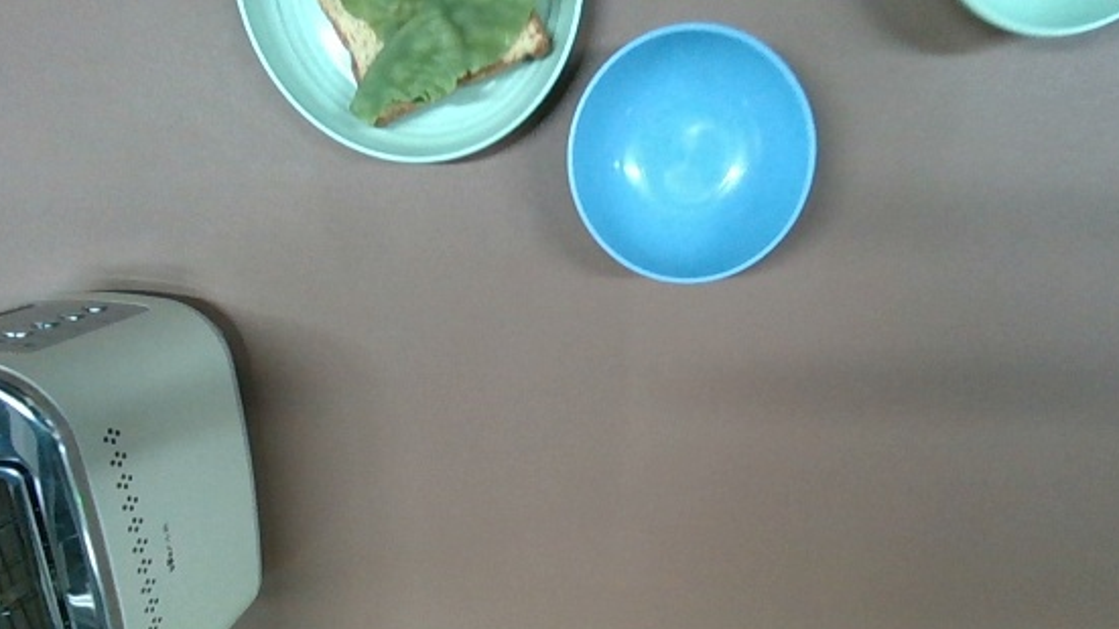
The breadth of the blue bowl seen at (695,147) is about 134 mm.
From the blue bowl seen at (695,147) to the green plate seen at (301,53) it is 241 mm.
